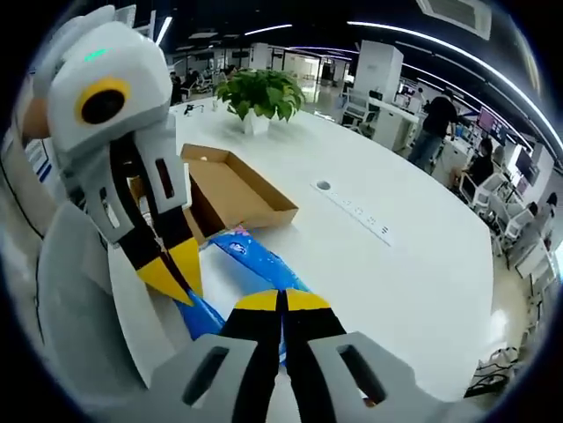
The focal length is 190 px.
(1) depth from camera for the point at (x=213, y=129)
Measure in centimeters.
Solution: 80.2 cm
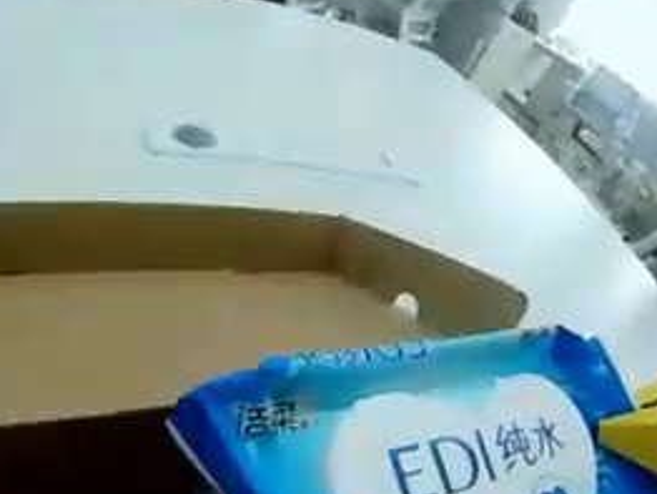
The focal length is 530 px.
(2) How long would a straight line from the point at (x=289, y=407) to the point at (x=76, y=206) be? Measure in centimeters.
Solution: 19.0 cm
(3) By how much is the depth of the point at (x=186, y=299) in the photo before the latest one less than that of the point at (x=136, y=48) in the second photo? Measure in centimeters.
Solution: 47.5 cm
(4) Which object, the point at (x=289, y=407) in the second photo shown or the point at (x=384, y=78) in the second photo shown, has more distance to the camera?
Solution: The point at (x=384, y=78) in the second photo shown
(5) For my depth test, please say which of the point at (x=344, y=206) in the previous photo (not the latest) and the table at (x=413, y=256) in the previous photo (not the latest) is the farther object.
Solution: The point at (x=344, y=206) in the previous photo (not the latest)
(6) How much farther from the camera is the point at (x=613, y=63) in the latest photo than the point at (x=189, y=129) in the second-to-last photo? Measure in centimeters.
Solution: 368.2 cm
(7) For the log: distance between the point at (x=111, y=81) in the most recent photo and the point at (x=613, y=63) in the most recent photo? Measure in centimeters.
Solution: 529.0 cm
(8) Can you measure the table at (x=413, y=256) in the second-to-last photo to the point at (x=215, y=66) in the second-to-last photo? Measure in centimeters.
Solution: 735.9 cm
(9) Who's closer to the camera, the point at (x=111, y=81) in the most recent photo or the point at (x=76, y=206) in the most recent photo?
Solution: The point at (x=76, y=206) in the most recent photo
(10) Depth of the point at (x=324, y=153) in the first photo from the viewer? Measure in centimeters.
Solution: 68.0 cm
